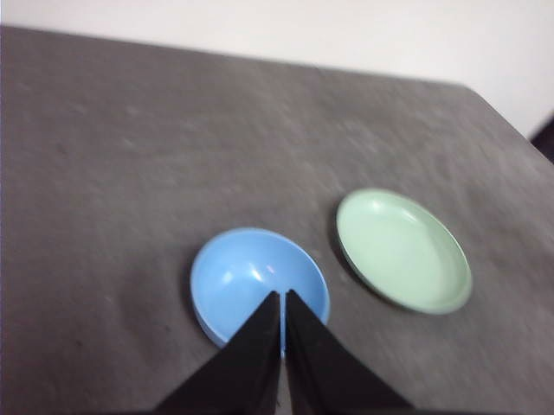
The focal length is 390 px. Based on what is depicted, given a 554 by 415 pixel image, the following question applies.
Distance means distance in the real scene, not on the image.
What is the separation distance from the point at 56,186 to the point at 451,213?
1.922 feet

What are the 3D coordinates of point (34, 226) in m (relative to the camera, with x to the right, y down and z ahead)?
(-0.245, 0.019, 0.389)

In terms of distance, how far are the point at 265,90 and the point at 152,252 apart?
0.413 metres

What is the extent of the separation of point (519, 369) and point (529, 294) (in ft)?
0.498

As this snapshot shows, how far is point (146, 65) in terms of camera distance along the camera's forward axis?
0.639 m

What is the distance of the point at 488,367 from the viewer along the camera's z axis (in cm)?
47.8

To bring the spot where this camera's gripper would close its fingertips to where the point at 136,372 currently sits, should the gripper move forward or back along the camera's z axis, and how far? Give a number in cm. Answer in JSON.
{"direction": "forward", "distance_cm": 21.3}

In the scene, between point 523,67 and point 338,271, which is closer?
point 338,271

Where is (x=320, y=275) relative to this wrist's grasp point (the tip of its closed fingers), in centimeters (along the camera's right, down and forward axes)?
(3.8, 4.0, 28.3)

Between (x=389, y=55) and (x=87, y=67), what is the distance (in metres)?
0.660

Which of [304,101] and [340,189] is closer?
[340,189]

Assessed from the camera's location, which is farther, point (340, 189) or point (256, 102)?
point (256, 102)

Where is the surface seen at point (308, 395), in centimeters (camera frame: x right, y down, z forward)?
(0.5, 3.9, 8.1)

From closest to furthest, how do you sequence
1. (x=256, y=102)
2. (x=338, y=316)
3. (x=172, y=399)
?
(x=172, y=399) → (x=338, y=316) → (x=256, y=102)

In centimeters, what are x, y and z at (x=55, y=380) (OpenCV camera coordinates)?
(-18.0, 13.7, 31.1)

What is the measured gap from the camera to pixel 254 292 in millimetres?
417

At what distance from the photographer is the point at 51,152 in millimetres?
456

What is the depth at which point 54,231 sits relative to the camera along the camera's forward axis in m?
0.394

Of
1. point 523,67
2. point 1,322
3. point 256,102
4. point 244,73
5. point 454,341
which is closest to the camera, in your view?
point 1,322

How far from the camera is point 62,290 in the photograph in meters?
0.359

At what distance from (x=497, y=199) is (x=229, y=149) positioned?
52.8 centimetres

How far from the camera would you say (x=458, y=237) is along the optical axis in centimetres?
63.4

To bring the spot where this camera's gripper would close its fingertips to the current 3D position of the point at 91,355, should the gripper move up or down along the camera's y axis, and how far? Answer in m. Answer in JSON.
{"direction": "down", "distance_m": 0.095}

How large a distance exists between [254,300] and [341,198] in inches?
9.55

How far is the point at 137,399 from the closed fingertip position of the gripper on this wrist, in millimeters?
266

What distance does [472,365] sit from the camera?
1.547ft

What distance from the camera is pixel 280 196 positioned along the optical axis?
546 millimetres
